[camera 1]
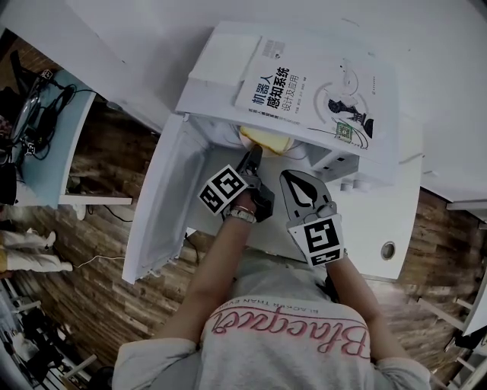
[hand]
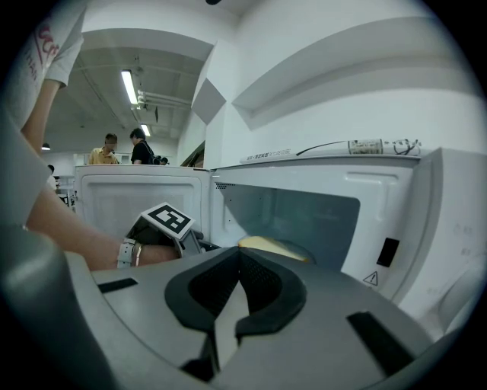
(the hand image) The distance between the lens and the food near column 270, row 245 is 256 millimeters.
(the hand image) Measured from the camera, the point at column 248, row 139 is 717 millimeters away.
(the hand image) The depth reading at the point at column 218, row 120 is 707 millimeters.
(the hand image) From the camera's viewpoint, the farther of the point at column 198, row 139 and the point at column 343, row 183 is the point at column 198, row 139.
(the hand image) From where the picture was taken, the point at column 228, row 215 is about 356 millimeters away.
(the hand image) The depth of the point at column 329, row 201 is 289 millimeters.
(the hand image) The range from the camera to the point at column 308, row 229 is 343 millimeters.
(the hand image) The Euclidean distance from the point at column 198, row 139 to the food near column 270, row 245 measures 1626 millimeters.
